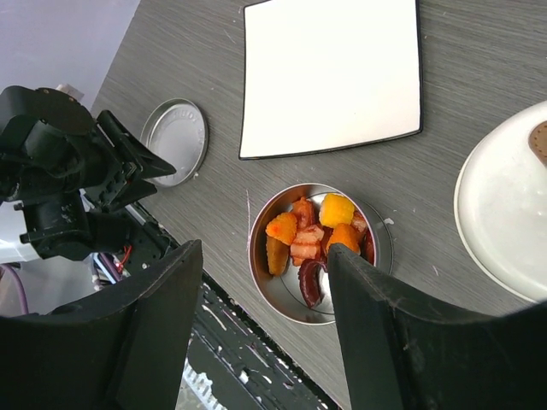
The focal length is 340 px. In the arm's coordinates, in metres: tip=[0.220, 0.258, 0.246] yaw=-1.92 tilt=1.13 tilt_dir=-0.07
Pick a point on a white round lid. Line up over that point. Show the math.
White round lid: pixel (500, 196)
Spot straight below the gripper: (378, 261)
Error right in the picture ≈ 0.097 m
Error up in the picture ≈ 0.027 m
Picture right, in the arm's axes = (cos(yaw), sin(yaw)) = (cos(-1.92), sin(-1.92)) = (-0.342, -0.940)
Picture up, in the arm's axes = (-sin(yaw), cos(yaw)) = (0.940, -0.342)
Move = error right * picture right + error up * picture up = 0.097 * (-0.342, -0.940) + 0.027 * (0.940, -0.342) = (-0.008, -0.100) m
Goal = tip + move = (0.220, 0.258) + (-0.008, -0.100) = (0.212, 0.158) m
Length of the move = sqrt((-0.008)^2 + (-0.100)^2) = 0.100 m
Already lined up (within 0.02 m)? 0.100 >= 0.02, so no
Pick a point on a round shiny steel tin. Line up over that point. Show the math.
Round shiny steel tin: pixel (173, 132)
Spot straight below the gripper: (378, 261)
Error right in the picture ≈ -0.297 m
Error up in the picture ≈ 0.202 m
Picture right, in the arm's axes = (cos(yaw), sin(yaw)) = (cos(-1.92), sin(-1.92)) = (-0.342, -0.940)
Picture up, in the arm's axes = (-sin(yaw), cos(yaw)) = (0.940, -0.342)
Move = error right * picture right + error up * picture up = -0.297 * (-0.342, -0.940) + 0.202 * (0.940, -0.342) = (0.291, 0.210) m
Goal = tip + move = (0.220, 0.258) + (0.291, 0.210) = (0.511, 0.468) m
Length of the move = sqrt(0.291^2 + 0.210^2) = 0.359 m
Already lined up (within 0.02 m)? 0.359 >= 0.02, so no
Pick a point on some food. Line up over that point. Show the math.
Food: pixel (276, 249)
Spot straight below the gripper: (378, 261)
Error right in the picture ≈ -0.100 m
Error up in the picture ≈ 0.012 m
Picture right, in the arm's axes = (cos(yaw), sin(yaw)) = (cos(-1.92), sin(-1.92)) = (-0.342, -0.940)
Picture up, in the arm's axes = (-sin(yaw), cos(yaw)) = (0.940, -0.342)
Move = error right * picture right + error up * picture up = -0.100 * (-0.342, -0.940) + 0.012 * (0.940, -0.342) = (0.045, 0.090) m
Goal = tip + move = (0.220, 0.258) + (0.045, 0.090) = (0.265, 0.348) m
Length of the move = sqrt(0.045^2 + 0.090^2) = 0.101 m
Already lined up (within 0.02 m)? 0.101 >= 0.02, so no
